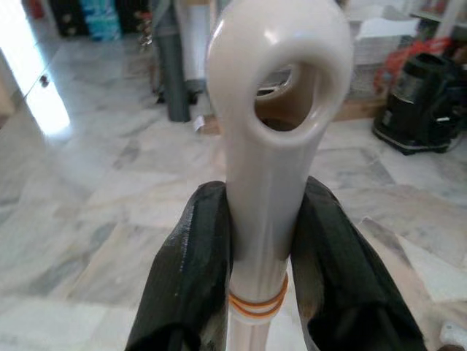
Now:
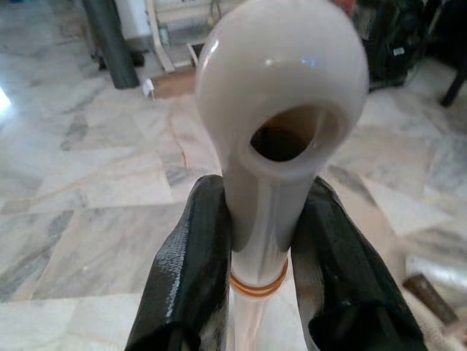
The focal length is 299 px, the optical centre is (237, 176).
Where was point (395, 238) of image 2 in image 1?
[430, 303]
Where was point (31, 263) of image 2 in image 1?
[71, 266]
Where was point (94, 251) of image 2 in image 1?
[129, 264]
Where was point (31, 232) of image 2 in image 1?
[75, 237]
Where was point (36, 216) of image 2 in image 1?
[82, 224]
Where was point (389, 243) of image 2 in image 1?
[424, 308]
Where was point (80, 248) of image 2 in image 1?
[117, 259]
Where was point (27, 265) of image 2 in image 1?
[67, 267]
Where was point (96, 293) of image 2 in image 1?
[125, 305]
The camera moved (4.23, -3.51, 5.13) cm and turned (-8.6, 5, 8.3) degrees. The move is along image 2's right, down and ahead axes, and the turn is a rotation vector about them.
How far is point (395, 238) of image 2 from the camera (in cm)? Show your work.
In image 1: (430, 303)
Lens distortion: small
With the camera's turn undone = (430, 303) rotated by (8.6, -5, -8.3) degrees = (399, 224)
Disparity in y = 224 − 238 = -14 px
Pixels from centre = 224 − 176 = 48 px
Depth = (focal length × move down − pixels from centre × move ahead) / disparity = (299 × (-3.51) − 48 × 5.13) / (-14) = (-1049.49 − 246.24) / (-14) = -1295.73 / (-14) = 92.6 cm
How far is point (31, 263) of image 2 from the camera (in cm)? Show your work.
In image 1: (71, 266)
Lens distortion: small
With the camera's turn undone = (71, 266) rotated by (8.6, -5, -8.3) degrees = (55, 247)
Disparity in x = 55 − 31 = 24 px
Pixels from centre = 55 − 237 = -182 px
Depth = (focal length × move right − pixels from centre × move ahead) / disparity = (299 × 4.23 − (-182) × 5.13) / 24 = (1264.77 − (-933.66)) / 24 = 2198.43 / 24 = 91.6 cm
